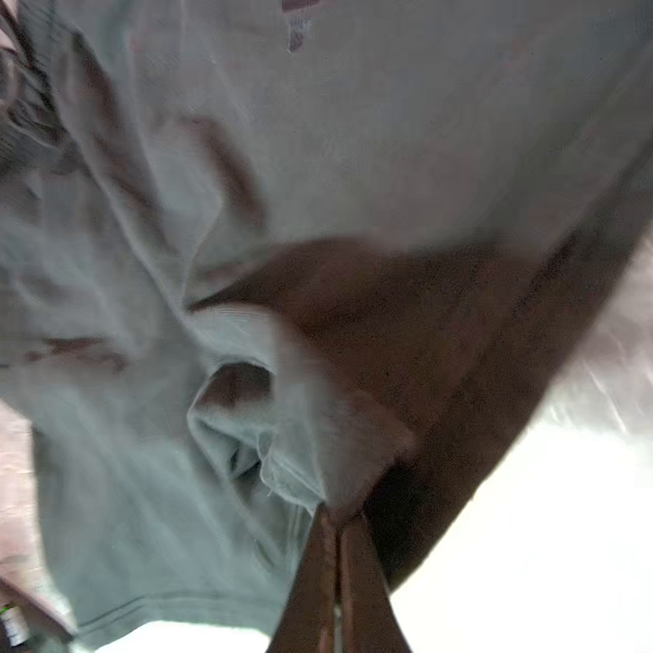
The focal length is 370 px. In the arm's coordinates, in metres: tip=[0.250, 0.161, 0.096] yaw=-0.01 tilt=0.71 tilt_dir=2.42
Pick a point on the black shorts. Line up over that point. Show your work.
Black shorts: pixel (211, 169)
Going straight down, the gripper lands at: (428, 431)
Gap right in the image: about -0.099 m
Gap up in the image: about 0.117 m
Image right, in the arm's axes = (cos(yaw), sin(yaw)) = (cos(-0.01), sin(-0.01)) = (1.000, -0.010)
Image up, in the arm's axes = (-sin(yaw), cos(yaw)) = (0.010, 1.000)
Move = gap right * image right + gap up * image up = -0.099 * (1.000, -0.010) + 0.117 * (0.010, 1.000) = (-0.098, 0.118) m
Target = tip + move = (0.250, 0.161) + (-0.098, 0.118) = (0.152, 0.279) m
Length of the move = sqrt((-0.098)^2 + 0.118^2) = 0.153 m
Lined up before the move (within 0.02 m)? 0.153 >= 0.02, so no
